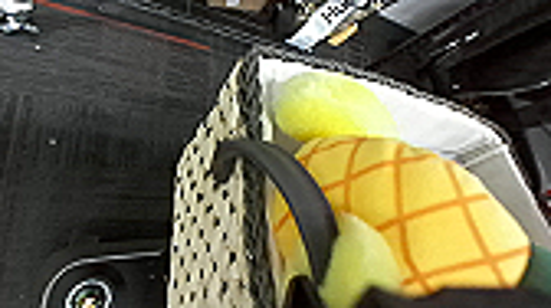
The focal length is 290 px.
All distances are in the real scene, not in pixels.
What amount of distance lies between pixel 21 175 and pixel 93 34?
15.41 inches

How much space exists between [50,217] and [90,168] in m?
0.131

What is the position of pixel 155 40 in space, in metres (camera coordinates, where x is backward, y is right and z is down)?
(-0.841, -0.333, -0.348)

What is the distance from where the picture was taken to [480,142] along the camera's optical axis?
1.266 ft

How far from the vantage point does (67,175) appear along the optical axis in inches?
26.38

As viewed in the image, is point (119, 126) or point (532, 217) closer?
point (532, 217)

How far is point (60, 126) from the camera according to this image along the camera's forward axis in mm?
682

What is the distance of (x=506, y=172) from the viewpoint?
14.26 inches

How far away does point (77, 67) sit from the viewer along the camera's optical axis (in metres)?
0.725

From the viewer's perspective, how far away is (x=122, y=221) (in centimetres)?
70.9

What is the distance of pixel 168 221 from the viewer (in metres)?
0.762

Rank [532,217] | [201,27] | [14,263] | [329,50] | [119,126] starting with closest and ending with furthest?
[532,217] < [14,263] < [119,126] < [201,27] < [329,50]

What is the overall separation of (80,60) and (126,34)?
144mm

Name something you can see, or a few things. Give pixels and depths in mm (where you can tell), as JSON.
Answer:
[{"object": "basket", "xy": [214, 221]}, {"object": "plush pineapple", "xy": [411, 214]}, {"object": "floor", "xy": [90, 122], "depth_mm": 715}]

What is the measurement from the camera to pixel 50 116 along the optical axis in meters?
0.676

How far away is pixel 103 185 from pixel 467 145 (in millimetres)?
740

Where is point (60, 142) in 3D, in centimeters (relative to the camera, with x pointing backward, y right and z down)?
(-67.6, -48.8, -4.5)

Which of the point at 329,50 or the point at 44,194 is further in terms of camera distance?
the point at 329,50
